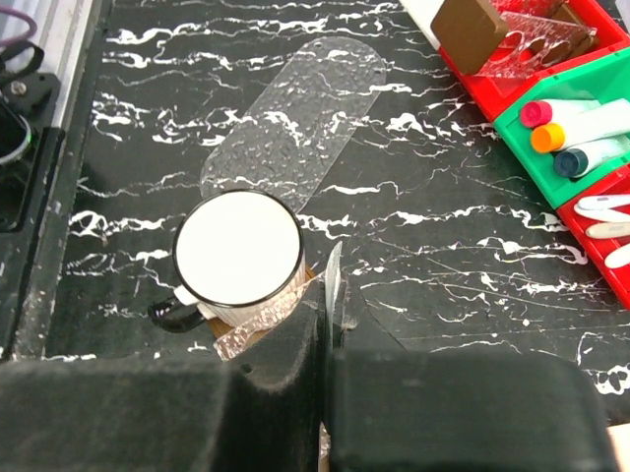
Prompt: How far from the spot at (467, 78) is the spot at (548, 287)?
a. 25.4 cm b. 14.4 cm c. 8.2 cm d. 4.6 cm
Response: a

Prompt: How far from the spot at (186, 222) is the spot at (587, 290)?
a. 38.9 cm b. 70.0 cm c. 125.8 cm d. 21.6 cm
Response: a

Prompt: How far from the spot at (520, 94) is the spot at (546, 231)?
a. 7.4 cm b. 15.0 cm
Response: b

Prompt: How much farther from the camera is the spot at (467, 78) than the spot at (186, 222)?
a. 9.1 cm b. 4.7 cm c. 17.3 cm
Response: c

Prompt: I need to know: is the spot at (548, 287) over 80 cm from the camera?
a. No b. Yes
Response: a

